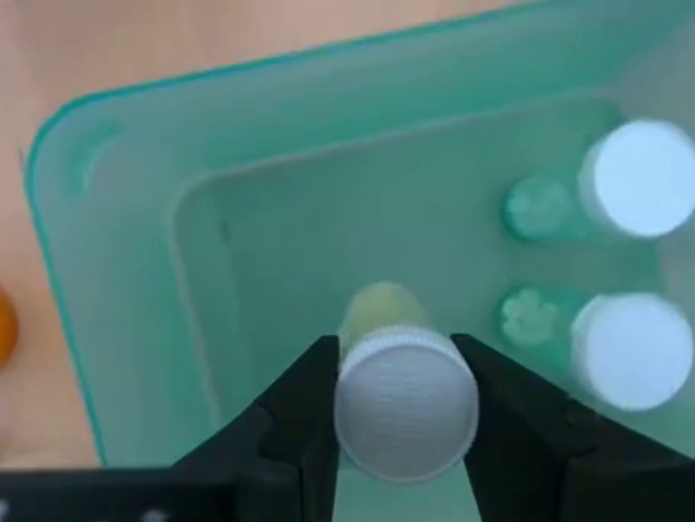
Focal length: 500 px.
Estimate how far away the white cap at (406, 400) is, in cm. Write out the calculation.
True size ≈ 2.6 cm
Endpoints: (406, 327), (406, 482)
Apparent size = 482 − 327 = 155 px
Depth = focal length × true size / apparent size = 500 × 2.6 / 155 = 8.4 cm
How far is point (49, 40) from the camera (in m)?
0.15
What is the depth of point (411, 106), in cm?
16.2
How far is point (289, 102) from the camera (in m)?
0.15
